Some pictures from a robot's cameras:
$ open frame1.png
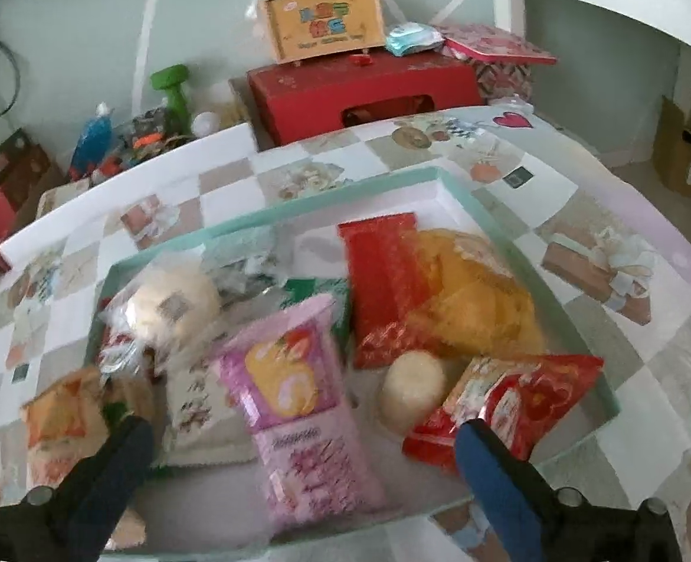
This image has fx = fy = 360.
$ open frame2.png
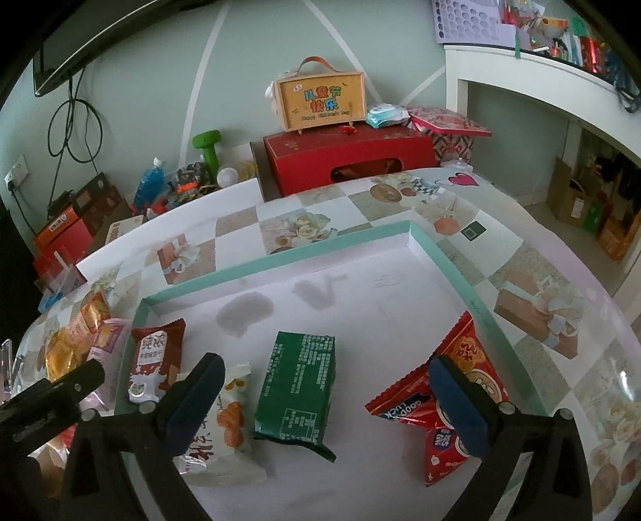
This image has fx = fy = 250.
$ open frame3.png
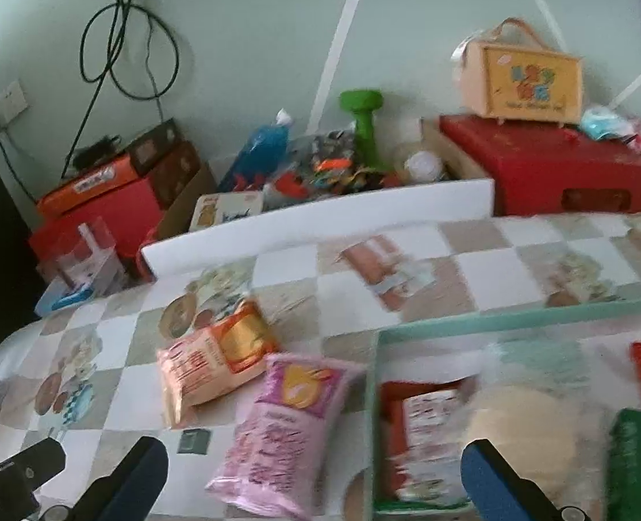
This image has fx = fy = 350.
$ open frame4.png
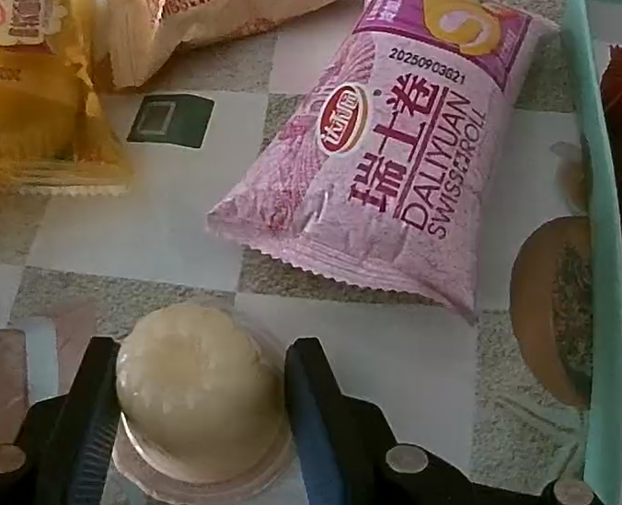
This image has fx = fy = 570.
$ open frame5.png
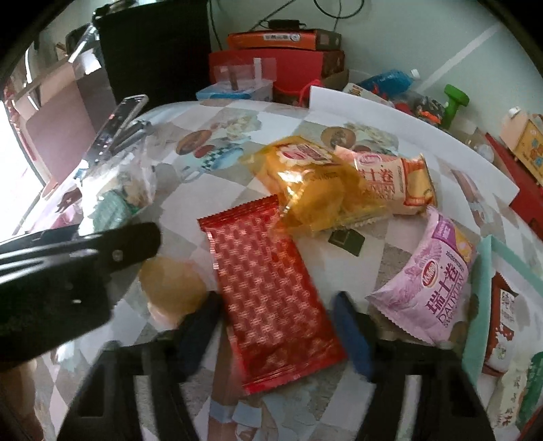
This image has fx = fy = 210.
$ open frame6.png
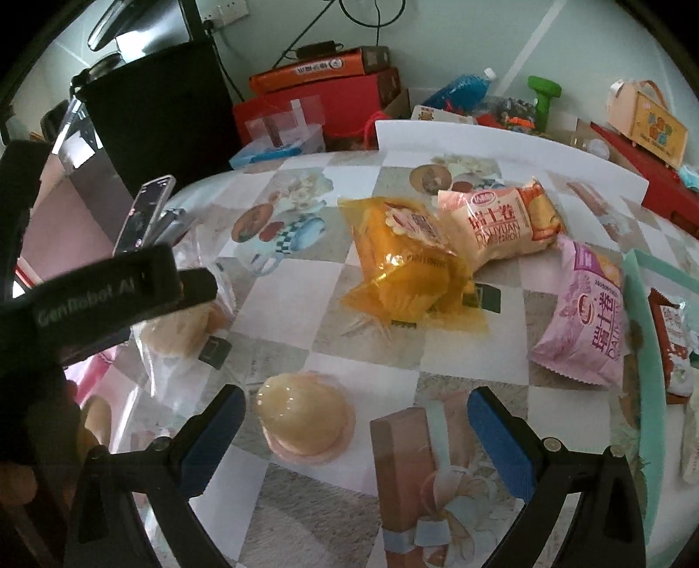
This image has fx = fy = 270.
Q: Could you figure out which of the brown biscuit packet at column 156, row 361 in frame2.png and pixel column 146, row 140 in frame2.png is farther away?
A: pixel column 146, row 140 in frame2.png
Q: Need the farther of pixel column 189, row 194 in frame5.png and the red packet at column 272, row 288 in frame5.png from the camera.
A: pixel column 189, row 194 in frame5.png
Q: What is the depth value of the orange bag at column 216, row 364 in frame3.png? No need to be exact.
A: 0.22 meters
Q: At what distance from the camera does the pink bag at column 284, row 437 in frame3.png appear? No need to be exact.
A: 0.16 meters
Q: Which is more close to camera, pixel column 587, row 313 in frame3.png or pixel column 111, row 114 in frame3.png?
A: pixel column 587, row 313 in frame3.png
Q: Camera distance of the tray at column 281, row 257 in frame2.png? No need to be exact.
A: 0.22 meters
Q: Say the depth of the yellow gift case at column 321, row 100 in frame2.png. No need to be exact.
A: 0.44 meters
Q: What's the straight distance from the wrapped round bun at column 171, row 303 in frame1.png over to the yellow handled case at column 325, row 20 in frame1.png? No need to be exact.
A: 0.56 meters
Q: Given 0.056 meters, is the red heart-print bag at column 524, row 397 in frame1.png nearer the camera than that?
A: no
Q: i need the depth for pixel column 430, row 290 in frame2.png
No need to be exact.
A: 0.20 meters
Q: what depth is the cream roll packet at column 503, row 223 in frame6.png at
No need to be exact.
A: 0.14 meters
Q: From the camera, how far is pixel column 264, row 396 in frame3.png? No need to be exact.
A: 0.19 meters
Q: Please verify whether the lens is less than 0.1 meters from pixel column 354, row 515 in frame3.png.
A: no
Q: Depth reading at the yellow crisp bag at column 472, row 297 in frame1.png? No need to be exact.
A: 0.16 meters
